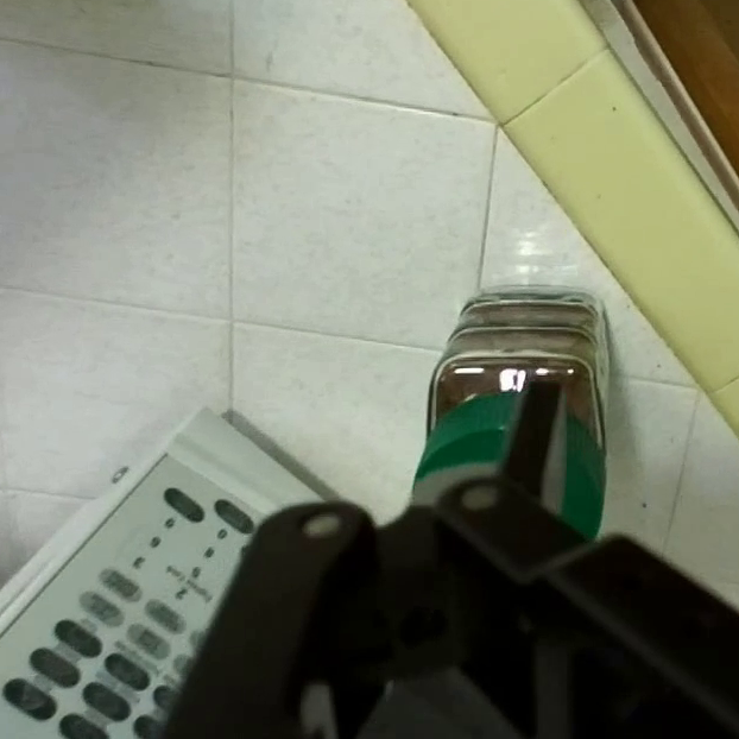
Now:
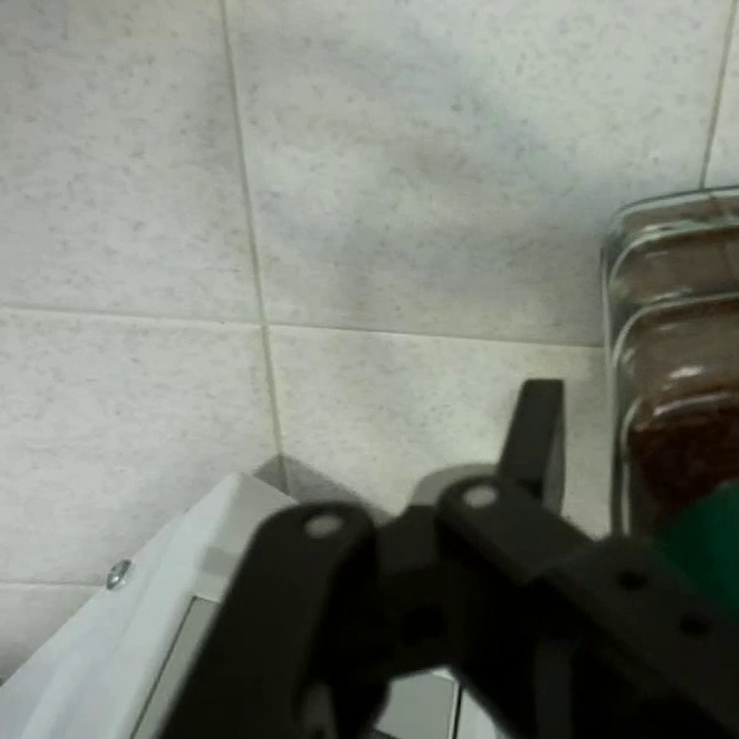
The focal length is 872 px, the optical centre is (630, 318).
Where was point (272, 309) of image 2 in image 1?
[237, 311]
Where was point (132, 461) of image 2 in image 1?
[140, 407]
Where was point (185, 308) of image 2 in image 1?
[188, 307]
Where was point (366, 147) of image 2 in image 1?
[298, 220]
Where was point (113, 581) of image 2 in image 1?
[117, 476]
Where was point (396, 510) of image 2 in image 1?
[300, 457]
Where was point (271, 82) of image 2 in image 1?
[251, 182]
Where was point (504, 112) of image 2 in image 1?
[373, 205]
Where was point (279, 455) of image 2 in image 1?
[230, 410]
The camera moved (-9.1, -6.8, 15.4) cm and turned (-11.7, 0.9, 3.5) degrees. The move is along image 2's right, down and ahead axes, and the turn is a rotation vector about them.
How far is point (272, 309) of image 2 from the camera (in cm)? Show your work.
Match in image 1: (237, 311)
Lens distortion: small
With the camera's turn undone = (237, 311) rotated by (11.7, -0.9, -3.5) degrees = (207, 155)
Parallax in y = 155 - 309 = -154 px
Pixels from centre = 155 - 318 = -163 px
Depth = (focal length × move down - pixels from centre × move ahead) / parallax = (872 × (-6.8) - (-163) × 15.4) / (-154) = (-5929.6 - (-2510.2)) / (-154) = -3419.4 / (-154) = 22.2 cm
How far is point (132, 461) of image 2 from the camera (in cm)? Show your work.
Match in image 1: (140, 407)
Lens distortion: small
With the camera's turn undone = (140, 407) rotated by (11.7, -0.9, -3.5) degrees = (124, 259)
Parallax in y = 259 - 461 = -202 px
Pixels from centre = 259 - 318 = -59 px
Depth = (focal length × move down - pixels from centre × move ahead) / parallax = (872 × (-6.8) - (-59) × 15.4) / (-202) = (-5929.6 - (-908.6)) / (-202) = -5021 / (-202) = 24.9 cm
